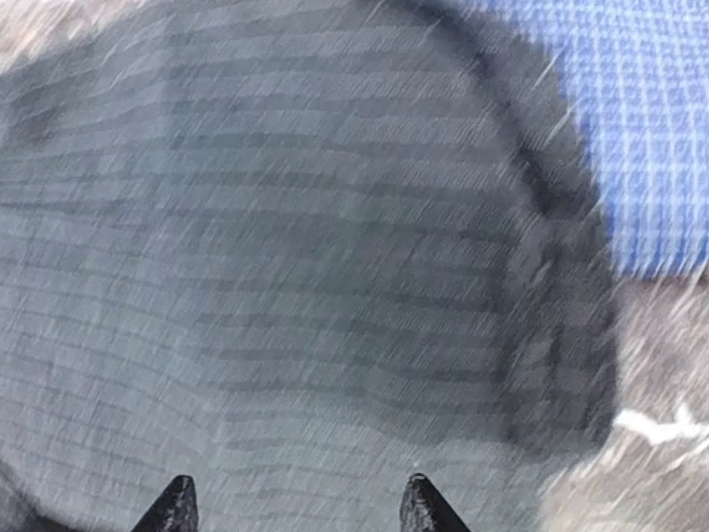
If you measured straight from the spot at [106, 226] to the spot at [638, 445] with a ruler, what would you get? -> Around 27.0 centimetres
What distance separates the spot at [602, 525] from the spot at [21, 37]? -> Around 39.1 centimetres
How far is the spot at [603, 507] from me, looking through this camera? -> Around 20.7 centimetres
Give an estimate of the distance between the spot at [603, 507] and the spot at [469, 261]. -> Around 13.9 centimetres
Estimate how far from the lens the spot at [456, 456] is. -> Around 20.6 centimetres
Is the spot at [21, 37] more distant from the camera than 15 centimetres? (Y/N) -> Y
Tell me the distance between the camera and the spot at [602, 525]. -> Around 20.6 centimetres
